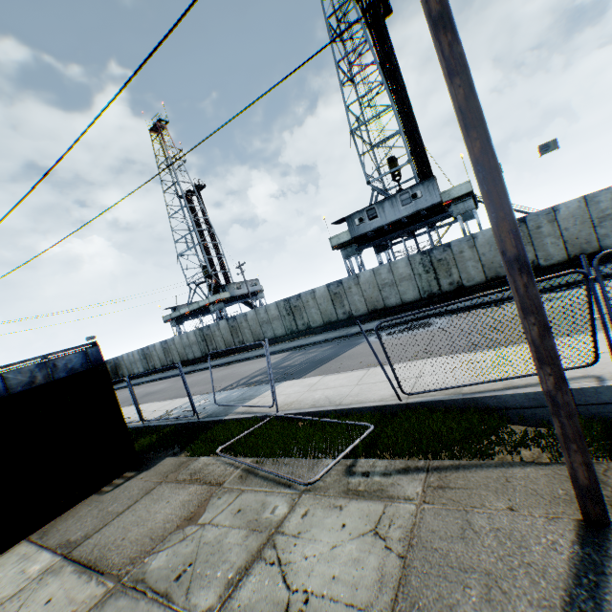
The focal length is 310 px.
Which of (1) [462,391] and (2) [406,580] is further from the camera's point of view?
(1) [462,391]

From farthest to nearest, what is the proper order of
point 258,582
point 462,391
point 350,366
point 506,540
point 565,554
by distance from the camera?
point 350,366 → point 462,391 → point 258,582 → point 506,540 → point 565,554

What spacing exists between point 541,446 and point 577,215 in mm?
15815

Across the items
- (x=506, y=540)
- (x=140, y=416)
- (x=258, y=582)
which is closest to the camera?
(x=506, y=540)

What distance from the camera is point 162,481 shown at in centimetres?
709

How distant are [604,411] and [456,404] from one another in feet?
7.52

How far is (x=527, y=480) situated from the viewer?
3764mm

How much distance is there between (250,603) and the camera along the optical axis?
336 cm

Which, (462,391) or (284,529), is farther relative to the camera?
(462,391)

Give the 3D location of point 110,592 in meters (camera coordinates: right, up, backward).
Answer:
(-2.69, -3.93, -4.20)

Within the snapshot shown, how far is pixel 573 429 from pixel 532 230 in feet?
55.2

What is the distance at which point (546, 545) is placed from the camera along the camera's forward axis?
116 inches

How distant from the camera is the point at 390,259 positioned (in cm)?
3519

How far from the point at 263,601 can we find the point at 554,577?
2.84 meters

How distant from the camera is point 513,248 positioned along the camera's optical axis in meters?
2.87

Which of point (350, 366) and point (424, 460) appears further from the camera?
point (350, 366)

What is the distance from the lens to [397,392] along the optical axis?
706cm

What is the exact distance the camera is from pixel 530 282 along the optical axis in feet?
9.39

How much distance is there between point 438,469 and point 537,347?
8.31 feet

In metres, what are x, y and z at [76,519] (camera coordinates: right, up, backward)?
(-4.95, -4.62, -6.61)

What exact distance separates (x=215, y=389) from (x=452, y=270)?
50.0 feet

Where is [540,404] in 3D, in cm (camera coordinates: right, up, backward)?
(434, -181, -566)

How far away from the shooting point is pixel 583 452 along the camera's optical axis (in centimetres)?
291
